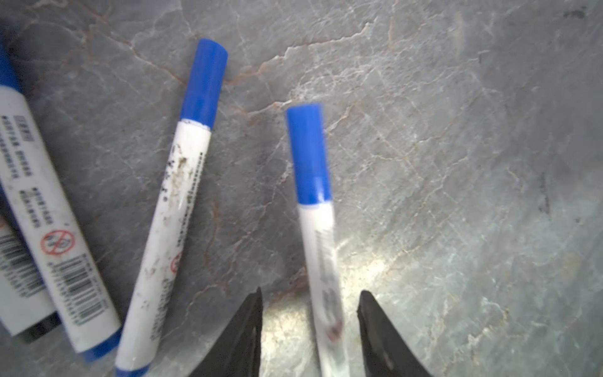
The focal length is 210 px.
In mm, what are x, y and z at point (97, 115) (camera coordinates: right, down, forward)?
(-92, -29, 93)

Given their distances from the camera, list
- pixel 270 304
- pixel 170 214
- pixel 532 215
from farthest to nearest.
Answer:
pixel 532 215 → pixel 270 304 → pixel 170 214

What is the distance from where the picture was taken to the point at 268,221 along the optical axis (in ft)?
0.364

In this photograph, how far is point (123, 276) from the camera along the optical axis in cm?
9.7

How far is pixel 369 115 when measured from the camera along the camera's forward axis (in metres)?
0.123

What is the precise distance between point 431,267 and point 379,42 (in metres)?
0.132

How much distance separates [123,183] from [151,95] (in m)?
0.040

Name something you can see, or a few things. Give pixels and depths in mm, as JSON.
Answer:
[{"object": "blue-capped pen", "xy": [321, 241], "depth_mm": 92}, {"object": "grey stone-patterned table", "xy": [457, 164], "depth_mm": 138}]

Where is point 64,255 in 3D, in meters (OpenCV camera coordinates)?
(-0.093, 0.025, 0.082)

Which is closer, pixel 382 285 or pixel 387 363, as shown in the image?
pixel 387 363

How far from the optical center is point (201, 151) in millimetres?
93

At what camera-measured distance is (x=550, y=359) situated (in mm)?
162

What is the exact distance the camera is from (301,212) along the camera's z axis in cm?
9.3

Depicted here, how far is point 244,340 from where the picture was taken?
75 millimetres

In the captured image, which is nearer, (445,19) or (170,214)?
(170,214)

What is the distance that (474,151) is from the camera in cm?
14.1

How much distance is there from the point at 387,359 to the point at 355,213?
68mm

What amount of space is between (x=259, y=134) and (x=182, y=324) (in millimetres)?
95
